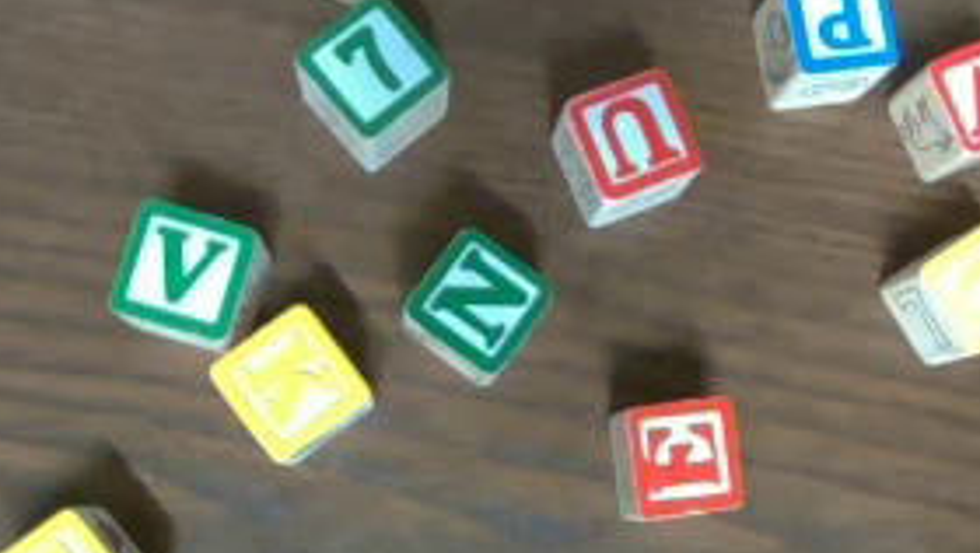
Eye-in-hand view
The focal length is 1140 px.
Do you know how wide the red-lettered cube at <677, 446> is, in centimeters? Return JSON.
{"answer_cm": 3}
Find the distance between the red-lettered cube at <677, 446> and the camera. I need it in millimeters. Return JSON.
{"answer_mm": 305}
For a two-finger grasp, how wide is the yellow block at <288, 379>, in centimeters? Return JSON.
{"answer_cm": 3}
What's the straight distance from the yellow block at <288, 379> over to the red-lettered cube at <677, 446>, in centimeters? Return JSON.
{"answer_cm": 10}
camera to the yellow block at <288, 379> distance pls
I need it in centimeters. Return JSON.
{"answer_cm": 29}
